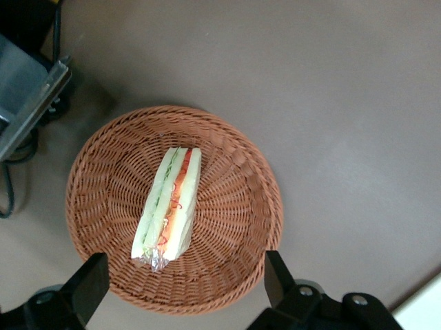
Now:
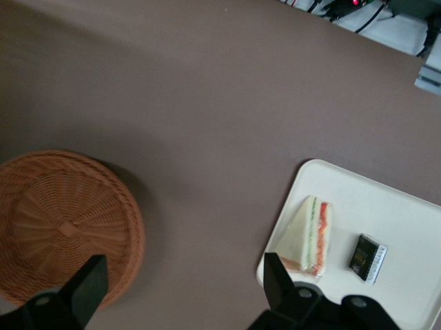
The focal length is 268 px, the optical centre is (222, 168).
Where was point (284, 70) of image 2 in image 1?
out of view
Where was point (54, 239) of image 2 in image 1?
hidden
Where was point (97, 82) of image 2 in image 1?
[282, 41]
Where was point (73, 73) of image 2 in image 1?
[257, 18]
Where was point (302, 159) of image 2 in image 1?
out of view
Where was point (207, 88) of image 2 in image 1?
[420, 98]
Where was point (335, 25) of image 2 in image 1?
out of view
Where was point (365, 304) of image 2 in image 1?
on the gripper
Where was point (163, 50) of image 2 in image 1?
[387, 28]
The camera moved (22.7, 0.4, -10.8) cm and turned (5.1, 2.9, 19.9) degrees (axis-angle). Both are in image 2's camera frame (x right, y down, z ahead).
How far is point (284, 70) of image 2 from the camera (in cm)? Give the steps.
In image 1: out of view, so can't triangulate
Estimated depth ≈ 47.7 cm
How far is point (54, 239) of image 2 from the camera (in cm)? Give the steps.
In image 1: hidden, so can't triangulate
Estimated depth ≈ 49.1 cm
